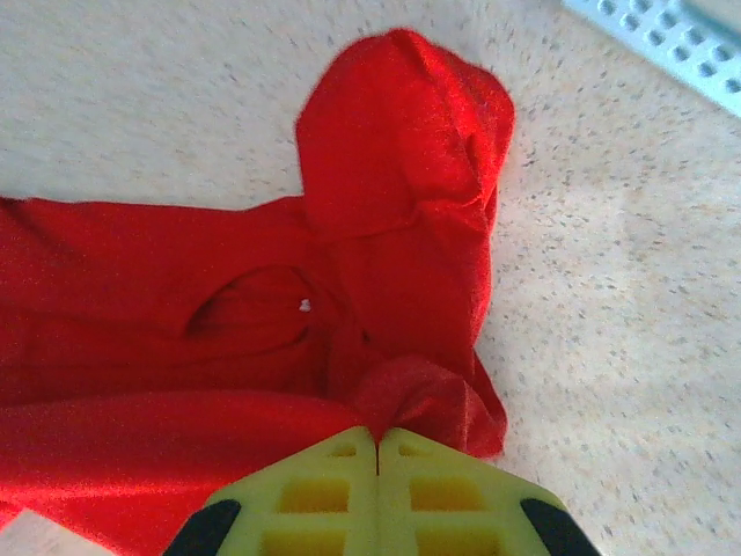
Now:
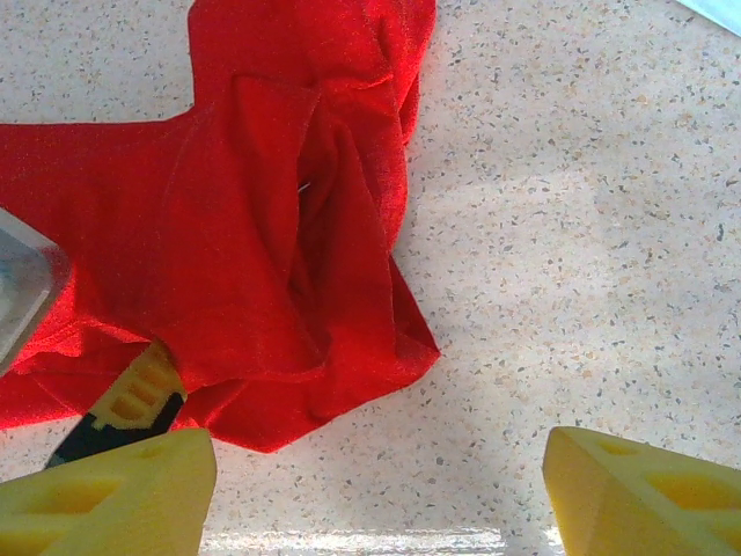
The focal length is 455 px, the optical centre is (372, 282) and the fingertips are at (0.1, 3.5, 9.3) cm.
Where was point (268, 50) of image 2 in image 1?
[373, 173]
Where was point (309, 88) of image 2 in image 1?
[410, 210]
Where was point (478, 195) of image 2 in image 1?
[549, 288]
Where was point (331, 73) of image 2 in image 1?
[429, 195]
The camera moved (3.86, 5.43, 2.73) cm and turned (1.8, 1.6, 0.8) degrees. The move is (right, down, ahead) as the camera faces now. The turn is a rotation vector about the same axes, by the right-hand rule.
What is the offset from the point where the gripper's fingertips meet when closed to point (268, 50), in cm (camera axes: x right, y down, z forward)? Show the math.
In image 1: (373, 173)
Lens distortion: small
With the camera's turn undone = (373, 173) rotated by (-1.8, -1.6, -0.8) degrees = (359, 188)
Disparity in y = 188 − 50 = 138 px
Pixels from centre = 188 − 282 = -94 px
Depth = (focal length × move down − pixels from centre × move ahead) / disparity = (455 × 5.43 − (-94) × 2.73) / 138 = (2470.65 − (-256.62)) / 138 = 2727.27 / 138 = 19.8 cm
Right of the camera = (x − centre x) × depth / focal length = (268 − 372) × 19.8 / 455 = -4.5 cm
Down from the camera = (y − centre y) × depth / focal length = (50 − 282) × 19.8 / 455 = -10.1 cm
From the fingertips = (right, down, depth) − fingertips = (-4.5, -10.1, 19.8) − (0.1, 3.5, 9.3) = (-4.6, -13.6, 10.5) cm
Is that point where the fingertips would close? no
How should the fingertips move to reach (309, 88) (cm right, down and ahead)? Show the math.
In image 1: (410, 210)
Lens distortion: small
With the camera's turn undone = (410, 210) rotated by (-1.8, -1.6, -0.8) degrees = (396, 224)
Disparity in y = 224 − 88 = 136 px
Pixels from centre = 224 − 282 = -58 px
Depth = (focal length × move down − pixels from centre × move ahead) / disparity = (455 × 5.43 − (-58) × 2.73) / 136 = (2470.65 − (-158.34)) / 136 = 2628.99 / 136 = 19.3 cm
Right of the camera = (x − centre x) × depth / focal length = (309 − 372) × 19.3 / 455 = -2.7 cm
Down from the camera = (y − centre y) × depth / focal length = (88 − 282) × 19.3 / 455 = -8.2 cm
From the fingertips = (right, down, depth) − fingertips = (-2.7, -8.2, 19.3) − (0.1, 3.5, 9.3) = (-2.8, -11.7, 10.0) cm
Is that point where the fingertips would close? no
